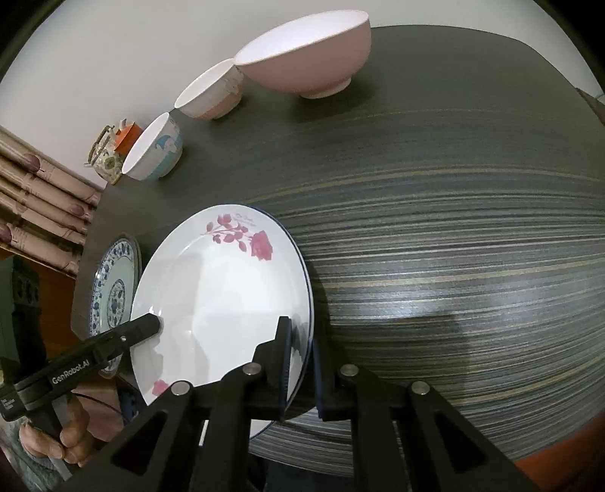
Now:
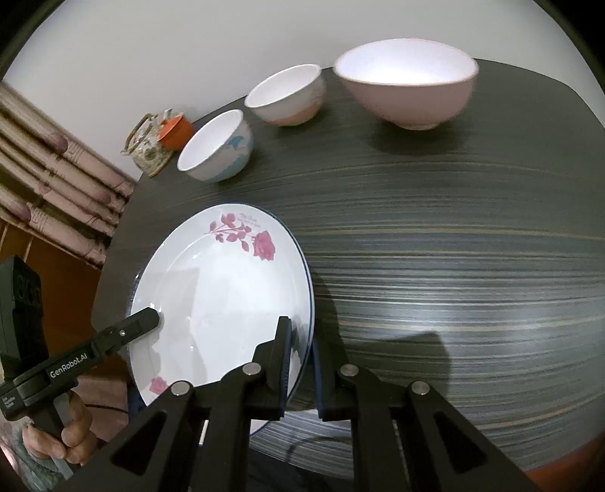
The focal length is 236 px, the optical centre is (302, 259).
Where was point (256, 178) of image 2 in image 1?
[184, 171]
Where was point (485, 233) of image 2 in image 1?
[385, 181]
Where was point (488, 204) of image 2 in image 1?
[392, 151]
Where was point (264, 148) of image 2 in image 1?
[194, 142]
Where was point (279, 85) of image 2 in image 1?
[207, 82]
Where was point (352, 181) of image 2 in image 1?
[255, 157]
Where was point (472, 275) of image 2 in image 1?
[368, 227]
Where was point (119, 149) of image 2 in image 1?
[83, 162]
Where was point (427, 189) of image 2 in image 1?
[323, 149]
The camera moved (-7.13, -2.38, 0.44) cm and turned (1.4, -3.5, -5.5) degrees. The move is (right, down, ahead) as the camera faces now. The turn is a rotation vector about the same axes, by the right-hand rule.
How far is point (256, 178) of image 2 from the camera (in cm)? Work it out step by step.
Same point in image 1: (184, 171)
Lens distortion: too large to triangulate
Estimated depth ≈ 27.6 cm
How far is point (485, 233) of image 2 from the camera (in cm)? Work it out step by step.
Same point in image 1: (385, 181)
Lens distortion: too large to triangulate
Estimated depth ≈ 14.1 cm
